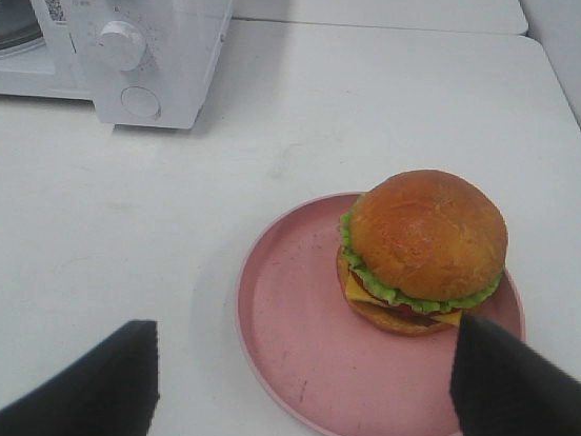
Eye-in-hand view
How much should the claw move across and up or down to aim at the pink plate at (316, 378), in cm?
right by 1.1 cm; down by 16.2 cm
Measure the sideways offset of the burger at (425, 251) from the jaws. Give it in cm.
right by 7.9 cm
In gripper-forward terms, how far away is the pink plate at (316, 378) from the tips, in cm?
20.0 cm
